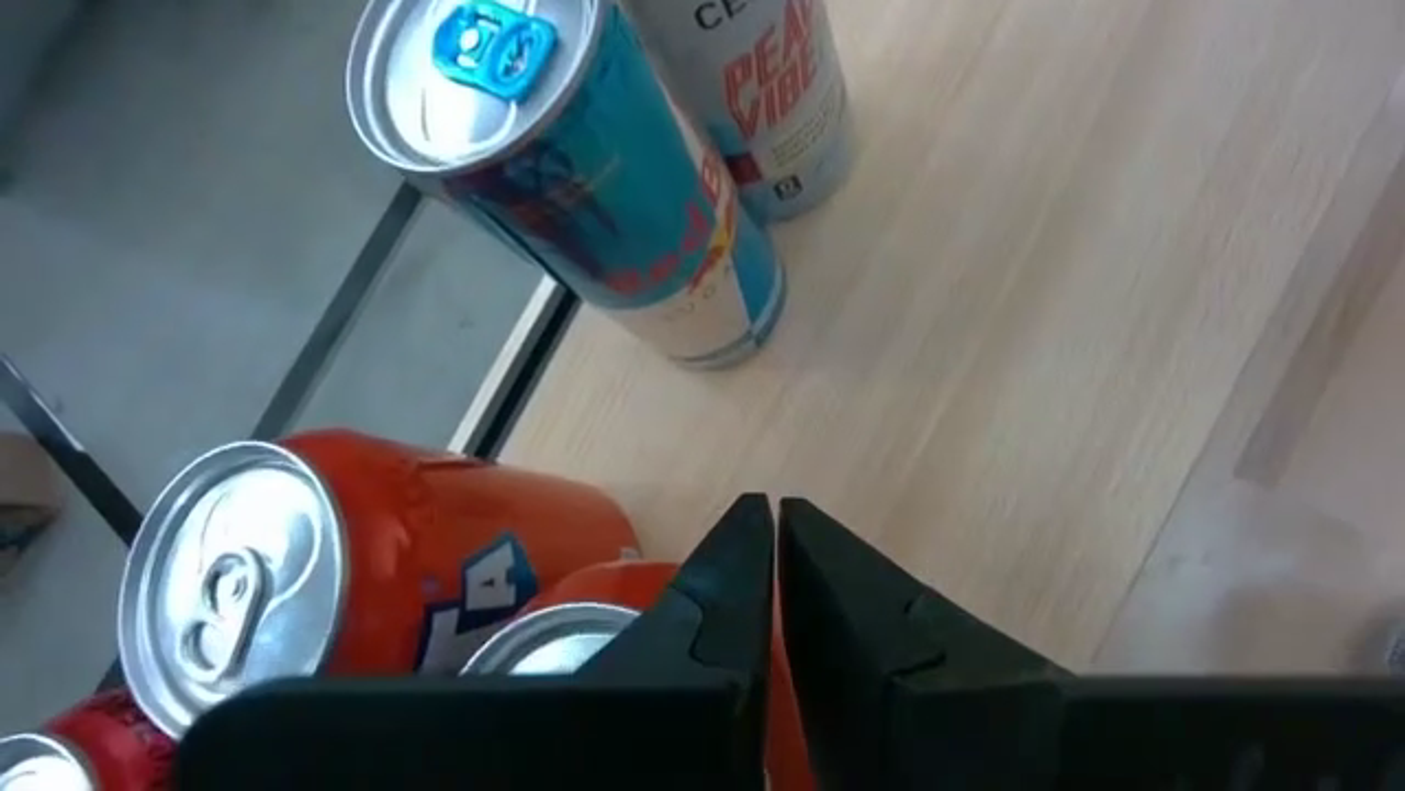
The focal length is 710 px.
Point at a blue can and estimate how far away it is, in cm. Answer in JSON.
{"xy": [576, 163], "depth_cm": 12.3}
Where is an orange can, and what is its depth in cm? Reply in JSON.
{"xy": [330, 583], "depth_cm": 12.2}
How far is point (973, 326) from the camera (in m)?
0.216
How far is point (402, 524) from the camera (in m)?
0.133
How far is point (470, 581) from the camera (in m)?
0.143
